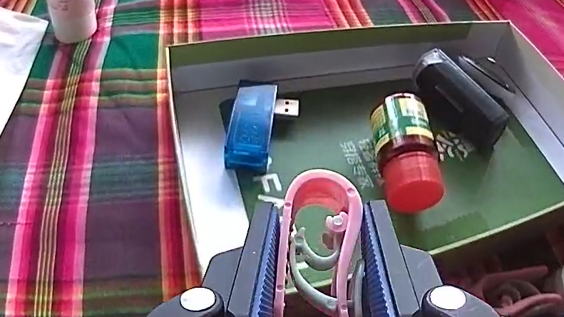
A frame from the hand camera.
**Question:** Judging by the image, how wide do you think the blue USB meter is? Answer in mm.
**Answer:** 22 mm

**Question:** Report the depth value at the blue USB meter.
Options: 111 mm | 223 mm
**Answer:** 223 mm

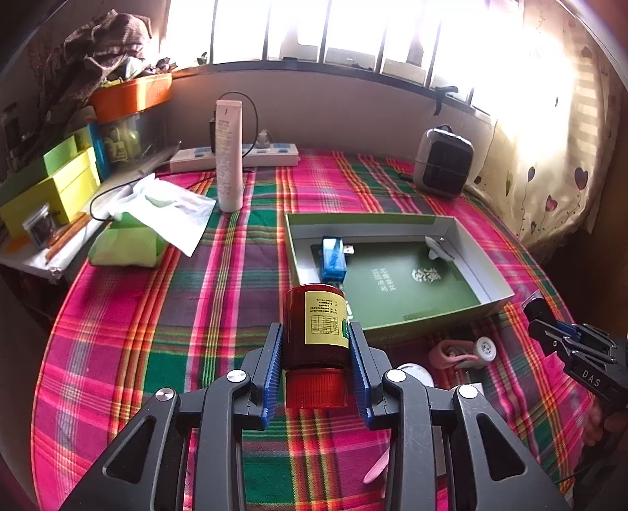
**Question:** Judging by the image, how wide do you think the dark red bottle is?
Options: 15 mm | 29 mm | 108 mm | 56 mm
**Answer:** 29 mm

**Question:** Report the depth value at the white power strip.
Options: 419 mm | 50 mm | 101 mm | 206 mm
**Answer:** 419 mm

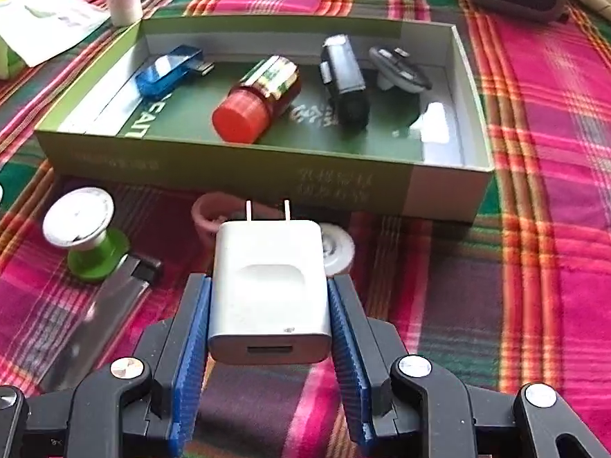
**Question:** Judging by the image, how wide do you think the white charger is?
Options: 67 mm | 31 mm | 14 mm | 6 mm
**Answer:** 31 mm

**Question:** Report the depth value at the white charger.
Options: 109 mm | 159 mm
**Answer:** 109 mm

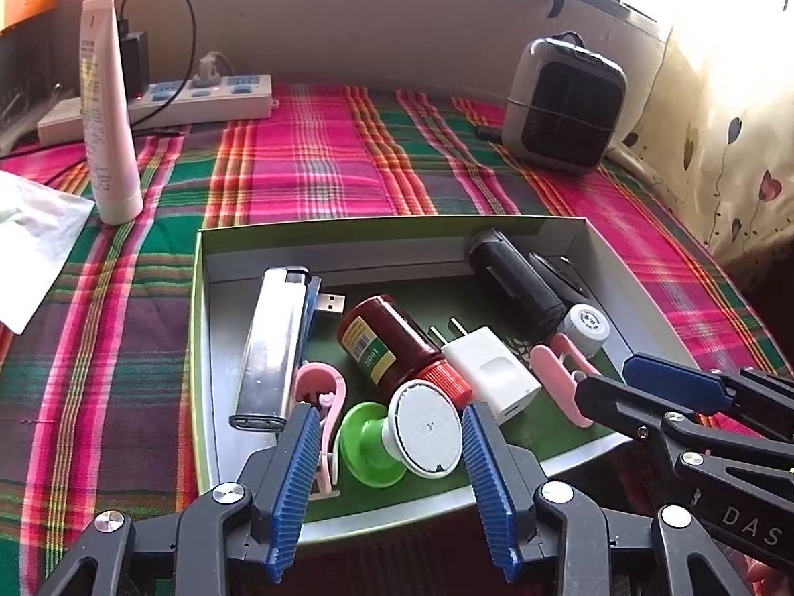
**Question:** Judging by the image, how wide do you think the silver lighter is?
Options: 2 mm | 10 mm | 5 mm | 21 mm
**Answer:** 21 mm

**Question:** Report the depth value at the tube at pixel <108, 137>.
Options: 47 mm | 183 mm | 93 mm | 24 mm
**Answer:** 183 mm

